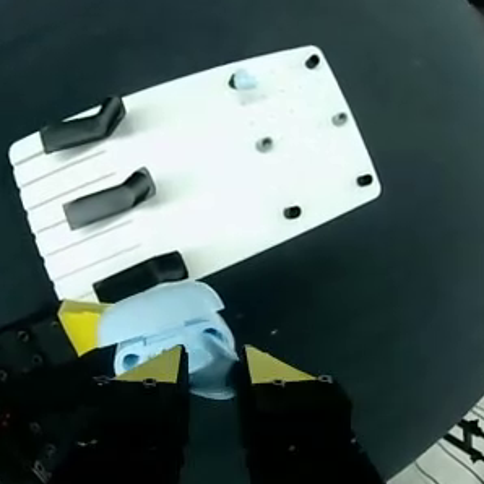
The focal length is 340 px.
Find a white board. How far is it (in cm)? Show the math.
Position in the image: (192, 129)
Edges: (157, 86), (229, 266)
Size in pixels = √((229 − 157)² + (266 − 86)²) = 194 px
Actual size ≈ 15.9 cm
Distance from the camera = focal length × actual size / size in pixels = 340 × 15.9 / 194 = 27.9 cm
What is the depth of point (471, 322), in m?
0.333
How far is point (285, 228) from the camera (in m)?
0.281
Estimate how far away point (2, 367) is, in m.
0.125
